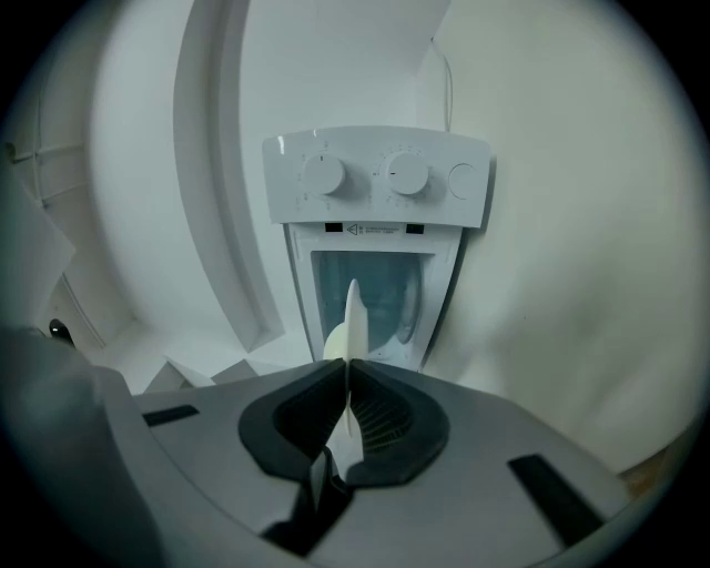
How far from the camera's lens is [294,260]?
0.23m

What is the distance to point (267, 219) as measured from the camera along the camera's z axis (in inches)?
21.46

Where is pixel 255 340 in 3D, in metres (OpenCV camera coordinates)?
(-0.531, 0.315, 0.798)

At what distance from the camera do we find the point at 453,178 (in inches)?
5.48

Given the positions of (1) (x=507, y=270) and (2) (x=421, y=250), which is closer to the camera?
(1) (x=507, y=270)

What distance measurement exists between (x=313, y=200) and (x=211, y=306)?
0.73 meters

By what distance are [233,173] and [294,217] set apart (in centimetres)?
56.7

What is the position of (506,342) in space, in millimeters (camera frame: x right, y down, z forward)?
(157, 63, 132)

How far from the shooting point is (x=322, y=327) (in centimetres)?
30.4

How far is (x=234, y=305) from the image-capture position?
65.6cm

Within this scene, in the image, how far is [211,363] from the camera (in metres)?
0.65

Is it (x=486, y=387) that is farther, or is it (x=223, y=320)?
(x=223, y=320)

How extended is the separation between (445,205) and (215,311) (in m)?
0.84

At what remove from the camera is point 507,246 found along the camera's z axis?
0.449 feet

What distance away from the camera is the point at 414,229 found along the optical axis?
0.657 feet

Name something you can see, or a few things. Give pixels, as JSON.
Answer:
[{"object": "plate", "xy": [353, 317]}]

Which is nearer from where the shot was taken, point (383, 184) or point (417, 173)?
point (417, 173)

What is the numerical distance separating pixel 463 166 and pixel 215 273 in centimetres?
78.0
